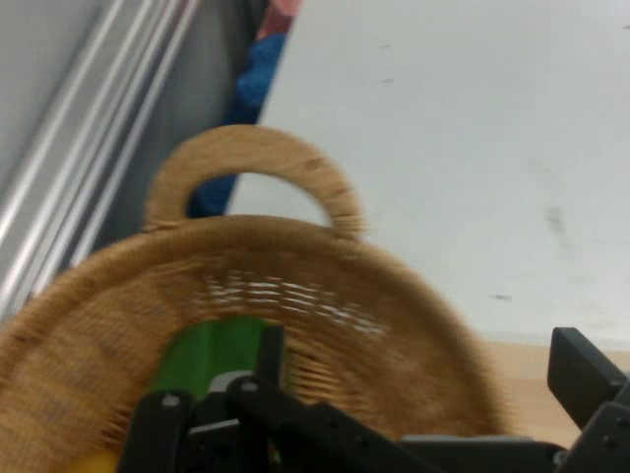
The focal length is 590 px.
**Question:** Give the depth of the spot at [108, 371] relative to the camera. (Unit: mm)
**Answer:** 326 mm

**Question:** Give the depth of the spot at [591, 75] relative to the camera. (Unit: mm)
**Answer:** 427 mm

**Question:** Give the depth of the spot at [157, 216] relative to the camera. (Unit: mm)
**Answer:** 289 mm

**Question:** Give the depth of the spot at [292, 414] relative to the camera. (Unit: mm)
**Answer:** 116 mm

